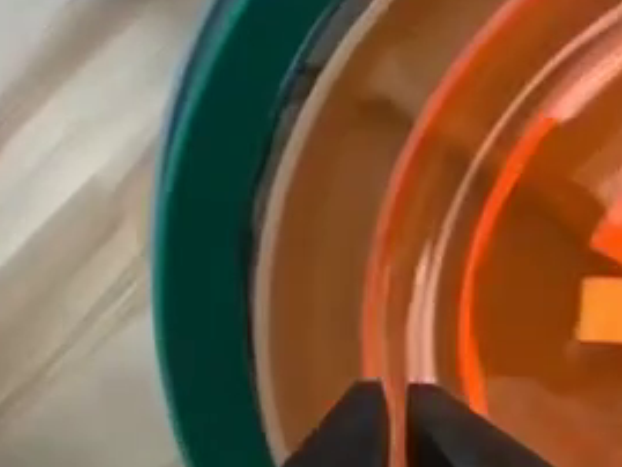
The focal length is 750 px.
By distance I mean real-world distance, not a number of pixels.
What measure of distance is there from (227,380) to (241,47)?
0.276 ft

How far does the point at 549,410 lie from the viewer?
0.470 ft

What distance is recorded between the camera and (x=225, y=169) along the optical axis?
0.615 ft

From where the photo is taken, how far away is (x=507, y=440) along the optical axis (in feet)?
0.271

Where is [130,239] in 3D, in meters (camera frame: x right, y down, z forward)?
(-0.057, 0.002, 0.240)

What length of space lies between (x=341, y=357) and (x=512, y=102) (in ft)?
0.192

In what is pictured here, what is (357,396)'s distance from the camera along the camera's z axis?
0.097 metres

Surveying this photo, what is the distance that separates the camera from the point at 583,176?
139 millimetres

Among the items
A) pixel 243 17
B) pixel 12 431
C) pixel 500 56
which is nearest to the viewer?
pixel 500 56

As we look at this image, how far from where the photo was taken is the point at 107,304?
0.246 meters

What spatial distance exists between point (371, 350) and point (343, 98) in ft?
0.163

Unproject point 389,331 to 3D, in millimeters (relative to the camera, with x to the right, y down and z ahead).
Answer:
(16, 20, 149)

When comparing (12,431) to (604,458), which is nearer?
(604,458)

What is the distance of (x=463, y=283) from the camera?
0.475 feet

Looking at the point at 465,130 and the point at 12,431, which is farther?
the point at 12,431

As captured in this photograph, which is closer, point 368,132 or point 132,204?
point 368,132

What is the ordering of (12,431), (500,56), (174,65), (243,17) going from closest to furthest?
(500,56) < (243,17) < (174,65) < (12,431)

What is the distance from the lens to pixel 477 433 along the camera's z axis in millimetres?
84

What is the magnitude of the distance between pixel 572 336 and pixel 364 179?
0.050 meters

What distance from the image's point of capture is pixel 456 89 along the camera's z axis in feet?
0.452

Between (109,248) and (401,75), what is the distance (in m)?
0.135

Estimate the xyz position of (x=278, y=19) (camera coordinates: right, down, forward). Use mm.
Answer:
(-7, -49, 177)

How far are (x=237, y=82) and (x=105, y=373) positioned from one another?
0.119 meters
